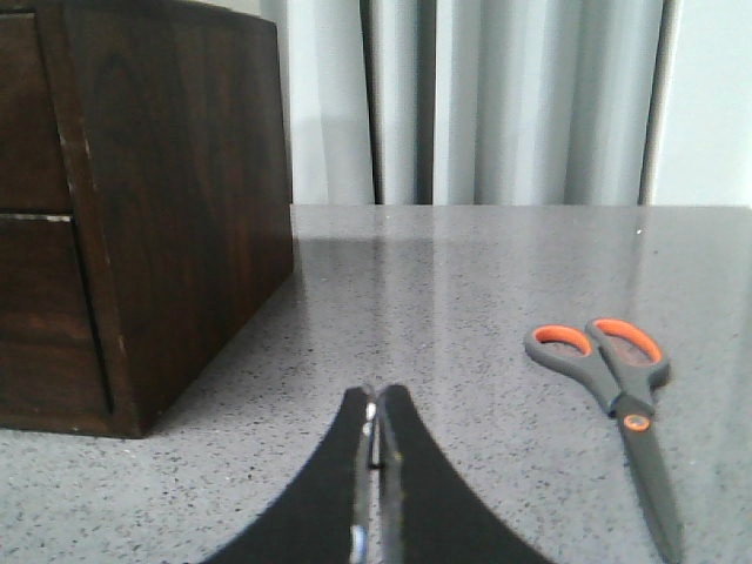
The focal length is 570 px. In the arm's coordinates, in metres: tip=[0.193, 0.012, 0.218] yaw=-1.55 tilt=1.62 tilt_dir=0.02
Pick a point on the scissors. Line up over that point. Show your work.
Scissors: pixel (617, 405)
Going straight down, the gripper lands: below the picture
Error right in the picture ≈ 0.113 m
Error up in the picture ≈ 0.156 m
Picture right, in the arm's axes = (cos(yaw), sin(yaw)) = (cos(-1.55), sin(-1.55)) = (0.021, -1.000)
Picture up, in the arm's axes = (-sin(yaw), cos(yaw)) = (1.000, 0.021)
Move = error right * picture right + error up * picture up = 0.113 * (0.021, -1.000) + 0.156 * (1.000, 0.021) = (0.158, -0.110) m
New position = tip + move = (0.193, 0.012) + (0.158, -0.110) = (0.351, -0.098) m
Distance to move = sqrt(0.158^2 + (-0.110)^2) = 0.193 m
Lined up already (within 0.02 m)? 0.193 >= 0.02, so no
